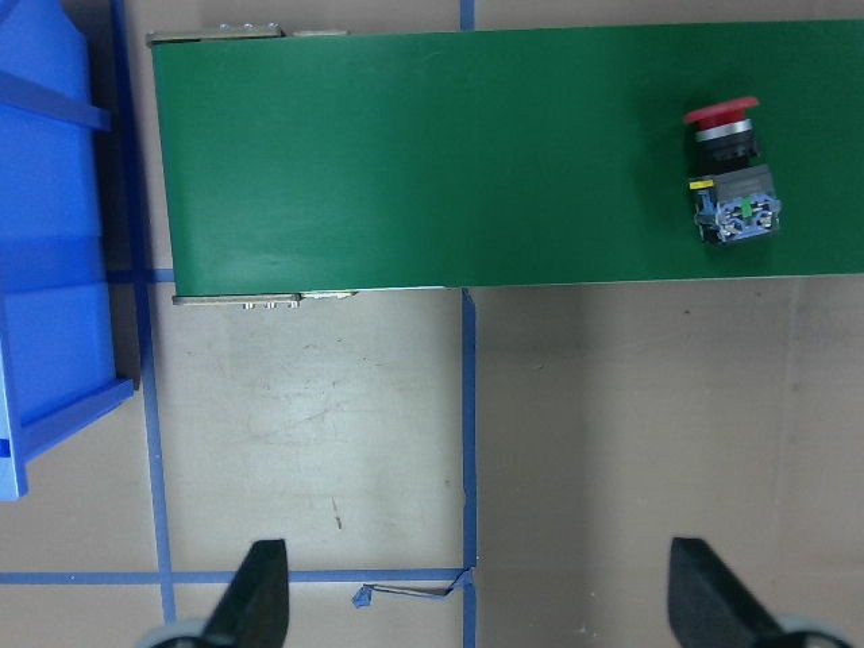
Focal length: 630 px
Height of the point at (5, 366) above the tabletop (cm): 13.7
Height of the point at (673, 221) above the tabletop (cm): 7.0
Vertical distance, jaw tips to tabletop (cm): 30.7
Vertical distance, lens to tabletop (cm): 45.6
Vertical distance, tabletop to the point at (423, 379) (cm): 0.0
